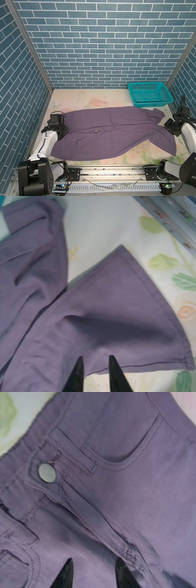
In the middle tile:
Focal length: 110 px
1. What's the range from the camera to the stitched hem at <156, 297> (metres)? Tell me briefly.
The stitched hem at <156, 297> sits 0.184 metres from the camera.
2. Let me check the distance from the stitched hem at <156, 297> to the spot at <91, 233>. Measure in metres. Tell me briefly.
The stitched hem at <156, 297> and the spot at <91, 233> are 0.148 metres apart.
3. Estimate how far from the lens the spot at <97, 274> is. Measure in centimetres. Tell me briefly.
In this image, the depth of the spot at <97, 274> is roughly 19.4 centimetres.
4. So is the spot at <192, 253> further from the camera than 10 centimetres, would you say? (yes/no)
yes
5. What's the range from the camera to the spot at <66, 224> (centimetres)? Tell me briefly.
The spot at <66, 224> lies at roughly 19.3 centimetres from the camera.
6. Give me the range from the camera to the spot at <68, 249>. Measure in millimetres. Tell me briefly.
The spot at <68, 249> is at a depth of 198 millimetres.
